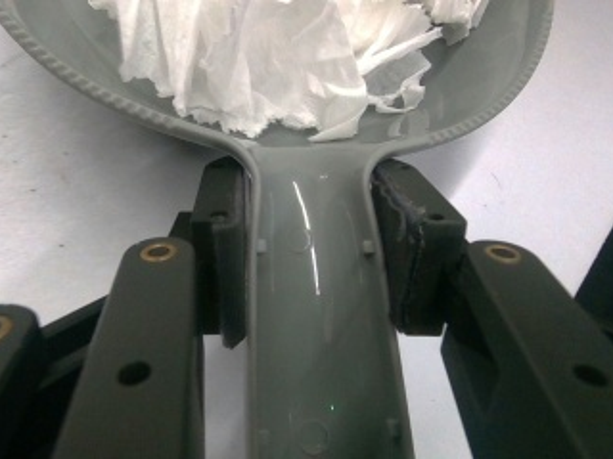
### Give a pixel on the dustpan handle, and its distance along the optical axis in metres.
[315, 316], 0.08 m

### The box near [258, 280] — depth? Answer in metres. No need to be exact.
This photo doesn't show any box.

